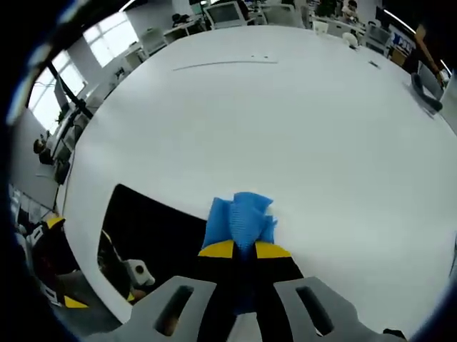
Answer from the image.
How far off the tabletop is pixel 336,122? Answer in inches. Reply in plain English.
Measured up from the tabletop, pixel 336,122 is at 0.0in.
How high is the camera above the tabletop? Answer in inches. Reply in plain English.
The lens's height over the tabletop is 5.9in.
